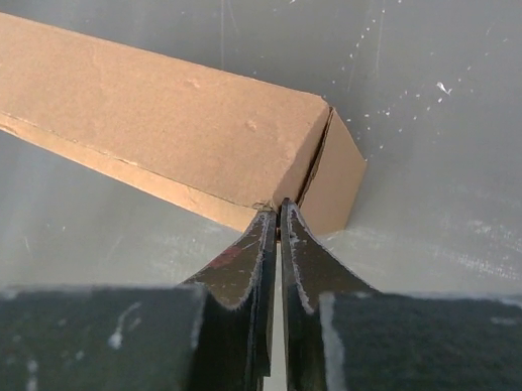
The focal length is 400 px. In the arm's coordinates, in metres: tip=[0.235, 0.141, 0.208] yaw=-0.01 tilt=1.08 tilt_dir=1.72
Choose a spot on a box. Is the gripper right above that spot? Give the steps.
Box: at (221, 143)
Where the gripper would land: (343, 221)
Offset right in the picture ≈ -0.028 m
Offset up in the picture ≈ 0.030 m
Picture right, in the arm's axes = (cos(yaw), sin(yaw)) = (cos(-0.01), sin(-0.01)) = (1.000, -0.010)
Picture up, in the arm's axes = (-sin(yaw), cos(yaw)) = (0.010, 1.000)
Move = offset right × picture right + offset up × picture up = -0.028 × (1.000, -0.010) + 0.030 × (0.010, 1.000) = (-0.028, 0.030) m
New position = tip + move = (0.235, 0.141) + (-0.028, 0.030) = (0.207, 0.171) m
Distance to move = √((-0.028)² + 0.030²) = 0.041 m
Lined up (within 0.02 m)? 0.041 ≥ 0.02, so no
